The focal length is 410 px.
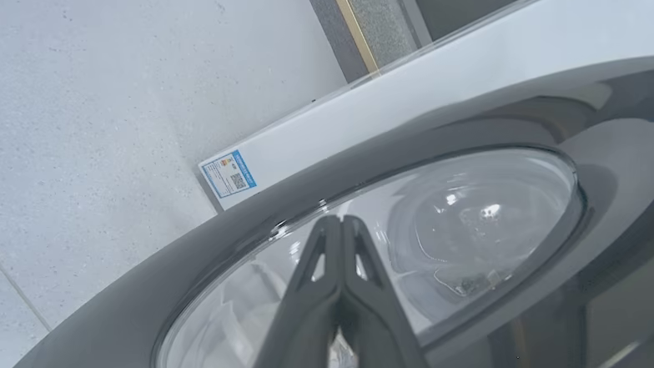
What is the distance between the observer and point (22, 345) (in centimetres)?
56.5

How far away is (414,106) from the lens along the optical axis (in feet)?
1.551

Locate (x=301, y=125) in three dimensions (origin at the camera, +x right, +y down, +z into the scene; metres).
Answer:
(-0.034, -0.079, 0.565)

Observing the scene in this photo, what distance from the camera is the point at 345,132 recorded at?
52.8 centimetres

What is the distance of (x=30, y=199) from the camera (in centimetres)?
61.4

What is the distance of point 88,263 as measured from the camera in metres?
0.649

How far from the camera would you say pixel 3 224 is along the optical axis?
22.83 inches

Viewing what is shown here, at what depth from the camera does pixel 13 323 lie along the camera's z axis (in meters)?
0.563

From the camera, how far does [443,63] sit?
17.43 inches

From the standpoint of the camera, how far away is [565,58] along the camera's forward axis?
1.264ft
